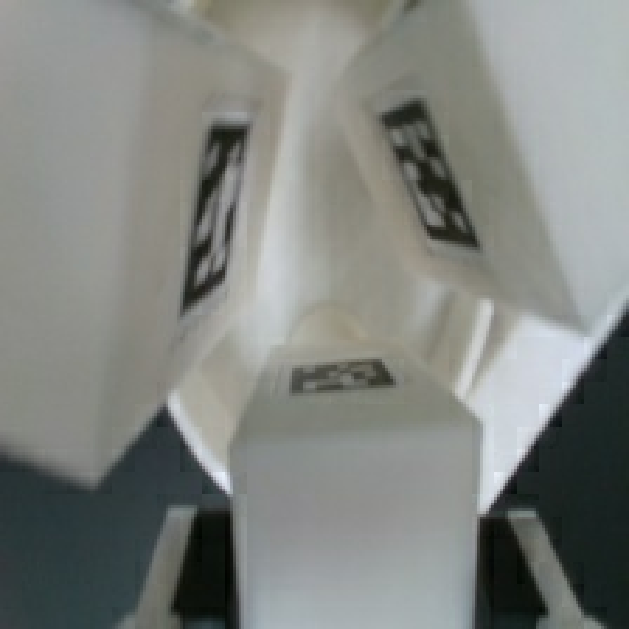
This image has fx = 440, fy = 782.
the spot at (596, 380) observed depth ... 16.5 centimeters.
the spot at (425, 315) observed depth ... 15.4 centimeters.
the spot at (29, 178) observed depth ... 5.8 centimeters.
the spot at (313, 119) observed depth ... 14.3 centimeters.
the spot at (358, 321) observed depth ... 15.6 centimeters.
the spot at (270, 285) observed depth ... 15.1 centimeters.
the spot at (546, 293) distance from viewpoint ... 7.7 centimeters.
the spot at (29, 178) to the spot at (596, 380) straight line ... 17.8 centimeters.
